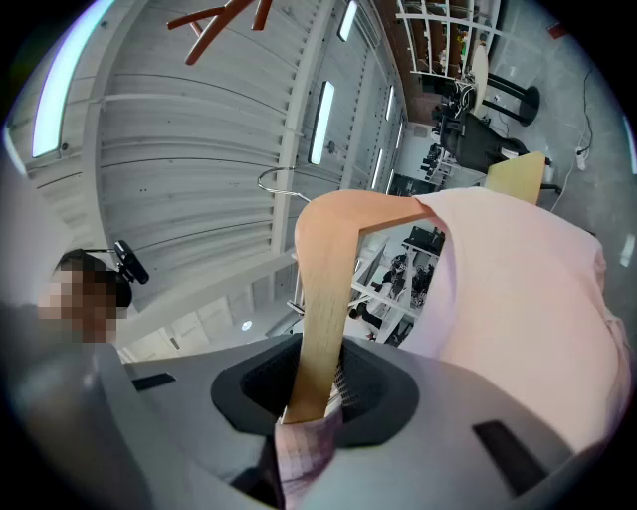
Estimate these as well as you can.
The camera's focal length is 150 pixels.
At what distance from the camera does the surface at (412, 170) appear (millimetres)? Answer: 4969
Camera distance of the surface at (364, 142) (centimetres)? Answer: 334.4
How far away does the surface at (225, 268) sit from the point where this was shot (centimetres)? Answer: 174.8
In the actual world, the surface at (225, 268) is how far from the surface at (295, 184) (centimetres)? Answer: 158.5
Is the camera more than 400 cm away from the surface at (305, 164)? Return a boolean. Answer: False
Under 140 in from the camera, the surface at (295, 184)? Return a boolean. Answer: True
